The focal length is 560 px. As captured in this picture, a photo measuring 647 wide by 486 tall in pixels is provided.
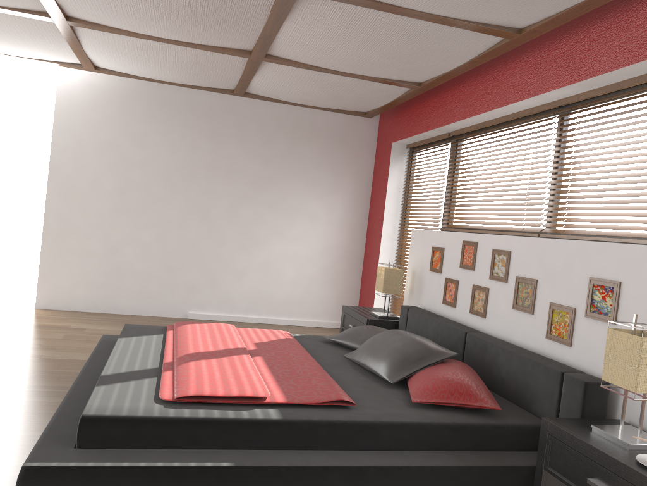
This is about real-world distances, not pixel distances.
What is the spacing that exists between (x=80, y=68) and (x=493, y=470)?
4.91m

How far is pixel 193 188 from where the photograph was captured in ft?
19.5

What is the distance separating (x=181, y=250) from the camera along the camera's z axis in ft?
19.5

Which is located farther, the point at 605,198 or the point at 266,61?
the point at 266,61

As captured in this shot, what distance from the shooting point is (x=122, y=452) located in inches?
83.8

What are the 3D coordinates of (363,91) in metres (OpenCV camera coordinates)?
(0.35, -1.32, 4.90)

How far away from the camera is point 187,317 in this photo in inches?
236

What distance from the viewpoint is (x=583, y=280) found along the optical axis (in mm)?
2846

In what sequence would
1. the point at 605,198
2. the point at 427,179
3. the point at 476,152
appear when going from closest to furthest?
the point at 605,198 < the point at 476,152 < the point at 427,179

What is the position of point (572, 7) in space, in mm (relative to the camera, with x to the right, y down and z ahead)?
(1260, -1190, 2832)

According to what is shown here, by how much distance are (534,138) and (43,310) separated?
15.7 feet

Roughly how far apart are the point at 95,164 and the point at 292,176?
2.04 meters

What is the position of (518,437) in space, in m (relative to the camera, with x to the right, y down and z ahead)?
(0.91, 0.90, 2.61)

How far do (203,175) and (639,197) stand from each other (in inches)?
167

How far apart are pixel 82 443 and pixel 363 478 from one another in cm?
110

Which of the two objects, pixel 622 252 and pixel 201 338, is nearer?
pixel 622 252

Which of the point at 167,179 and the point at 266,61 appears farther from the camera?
the point at 167,179

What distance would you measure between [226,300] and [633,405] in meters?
4.36

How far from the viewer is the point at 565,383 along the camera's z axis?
2.62 metres

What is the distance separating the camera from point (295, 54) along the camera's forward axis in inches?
162

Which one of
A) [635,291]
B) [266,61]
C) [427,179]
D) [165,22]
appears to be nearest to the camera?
[635,291]

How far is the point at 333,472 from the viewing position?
7.25ft

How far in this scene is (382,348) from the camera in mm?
3288
